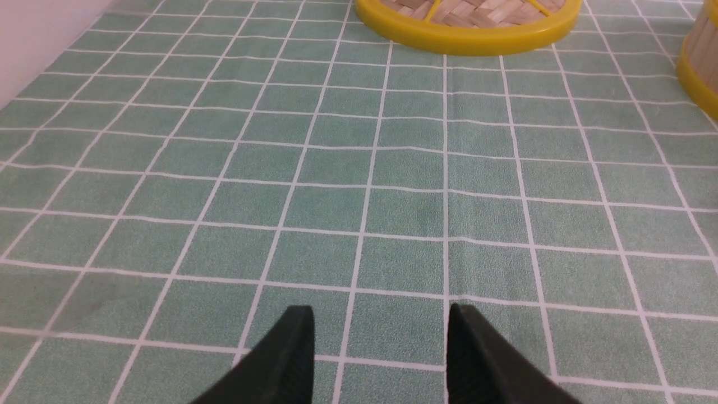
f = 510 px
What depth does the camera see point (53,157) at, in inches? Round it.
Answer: Maybe 13 inches.
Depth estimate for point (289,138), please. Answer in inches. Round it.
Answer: The depth is 14 inches.
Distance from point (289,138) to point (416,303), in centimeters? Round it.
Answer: I'd say 16 centimeters.
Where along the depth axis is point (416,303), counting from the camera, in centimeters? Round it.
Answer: Point (416,303) sits about 25 centimeters away.
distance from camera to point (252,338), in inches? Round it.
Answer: The depth is 9 inches.
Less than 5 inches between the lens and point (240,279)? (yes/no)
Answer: no
